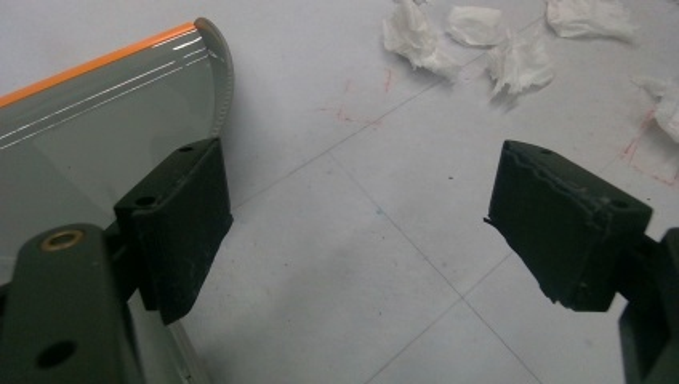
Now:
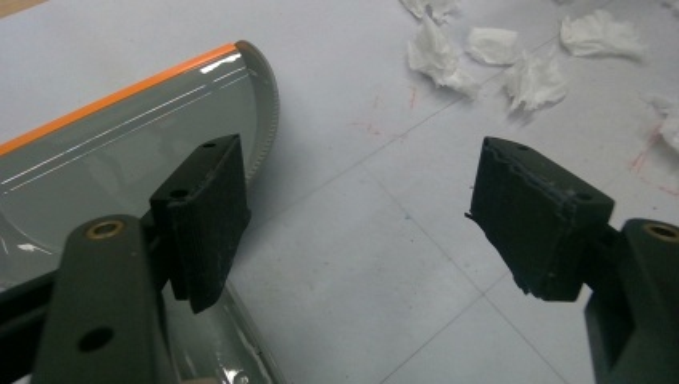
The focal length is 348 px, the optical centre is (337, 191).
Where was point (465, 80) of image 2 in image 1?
[444, 62]
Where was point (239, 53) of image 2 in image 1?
[198, 33]
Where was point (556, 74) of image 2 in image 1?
[542, 56]
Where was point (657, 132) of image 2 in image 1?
[650, 116]
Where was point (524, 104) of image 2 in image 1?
[508, 88]
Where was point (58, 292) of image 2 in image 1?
on the gripper
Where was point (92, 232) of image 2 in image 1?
on the gripper
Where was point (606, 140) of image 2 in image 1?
[596, 125]
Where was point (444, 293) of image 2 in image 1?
[418, 297]
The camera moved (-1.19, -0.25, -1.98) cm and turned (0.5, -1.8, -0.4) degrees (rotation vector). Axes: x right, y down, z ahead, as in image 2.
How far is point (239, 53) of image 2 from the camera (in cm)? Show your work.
Match in image 1: (198, 33)
Lens distortion: small
Without the rotation = (198, 33) rotated by (-0.5, 1.8, 0.4) degrees = (212, 38)
Disparity in x = 212 - 239 = -27 px
Pixels from centre = 212 - 337 = -125 px
Depth = (focal length * move right - pixels from centre * move ahead) / disparity = (348 * (-1.19) - (-125) * (-1.98)) / (-27) = (-414.12 - 247.5) / (-27) = -661.62 / (-27) = 24.5 cm
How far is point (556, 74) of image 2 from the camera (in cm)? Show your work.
Match in image 1: (542, 56)
Lens distortion: small
Without the rotation = (542, 56) rotated by (-0.5, 1.8, 0.4) degrees = (557, 58)
Disparity in y = 58 - 74 = -16 px
Pixels from centre = 58 - 191 = -133 px
Depth = (focal length * move down - pixels from centre * move ahead) / disparity = (348 * (-0.25) - (-133) * (-1.98)) / (-16) = (-87 - 263.34) / (-16) = -350.34 / (-16) = 21.9 cm
